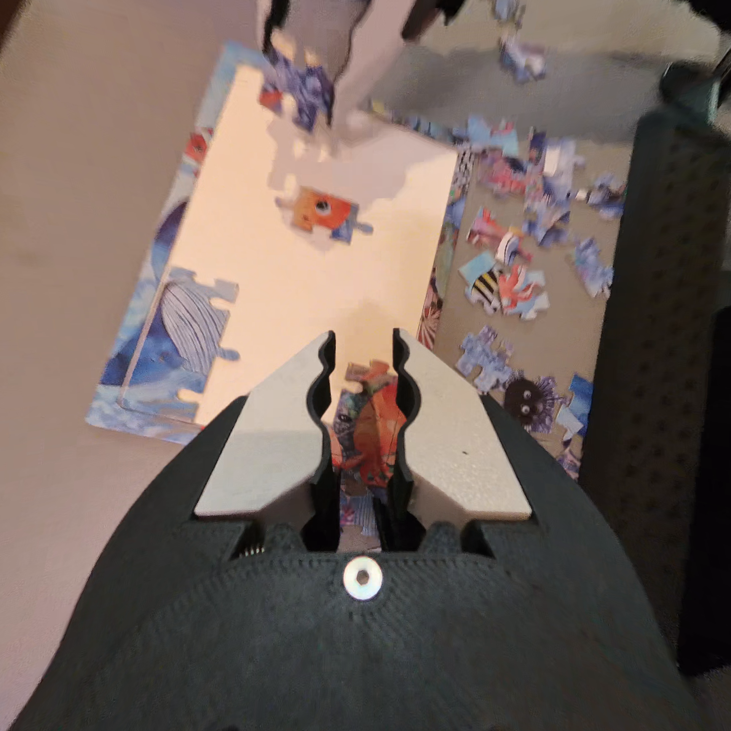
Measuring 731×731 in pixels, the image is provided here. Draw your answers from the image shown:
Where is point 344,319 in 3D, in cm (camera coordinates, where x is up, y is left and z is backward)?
(3.5, 1.6, -23.4)

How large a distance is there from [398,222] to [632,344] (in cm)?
22.0

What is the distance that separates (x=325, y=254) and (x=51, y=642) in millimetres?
300

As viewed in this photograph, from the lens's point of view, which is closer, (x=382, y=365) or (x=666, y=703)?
(x=666, y=703)

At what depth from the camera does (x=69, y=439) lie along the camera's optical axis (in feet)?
0.64

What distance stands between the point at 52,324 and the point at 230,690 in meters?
0.25

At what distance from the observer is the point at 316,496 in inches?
2.82

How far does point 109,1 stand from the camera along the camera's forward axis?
22.4 centimetres

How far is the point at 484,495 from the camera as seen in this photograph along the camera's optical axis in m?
0.07

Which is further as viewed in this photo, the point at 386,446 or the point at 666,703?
the point at 386,446

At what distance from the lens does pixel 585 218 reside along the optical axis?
283 millimetres

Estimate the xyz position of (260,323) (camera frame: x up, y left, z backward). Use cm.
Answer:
(3.0, 7.6, -22.2)

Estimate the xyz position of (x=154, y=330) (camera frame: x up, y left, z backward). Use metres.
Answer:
(0.024, 0.144, -0.209)

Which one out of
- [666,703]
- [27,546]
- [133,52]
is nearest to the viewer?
[666,703]

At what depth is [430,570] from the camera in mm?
50

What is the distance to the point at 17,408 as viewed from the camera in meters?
0.19

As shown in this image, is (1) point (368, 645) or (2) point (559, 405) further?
(2) point (559, 405)

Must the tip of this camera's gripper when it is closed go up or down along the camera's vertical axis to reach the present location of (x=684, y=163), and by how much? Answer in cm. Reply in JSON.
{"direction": "up", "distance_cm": 17.2}

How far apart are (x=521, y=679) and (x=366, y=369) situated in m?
0.20

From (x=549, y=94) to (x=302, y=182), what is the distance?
0.25 metres

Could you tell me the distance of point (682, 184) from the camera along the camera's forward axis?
0.28 metres

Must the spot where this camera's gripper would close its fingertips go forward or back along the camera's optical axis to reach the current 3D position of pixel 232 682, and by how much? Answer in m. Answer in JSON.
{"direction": "back", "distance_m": 0.112}

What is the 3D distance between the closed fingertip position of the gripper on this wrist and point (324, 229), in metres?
0.13

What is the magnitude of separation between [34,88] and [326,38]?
0.703 feet

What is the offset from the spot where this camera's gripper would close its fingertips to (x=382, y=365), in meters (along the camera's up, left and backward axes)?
(-0.016, -0.013, -0.084)

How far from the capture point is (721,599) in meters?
0.26

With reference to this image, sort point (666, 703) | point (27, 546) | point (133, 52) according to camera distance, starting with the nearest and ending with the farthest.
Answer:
1. point (666, 703)
2. point (27, 546)
3. point (133, 52)
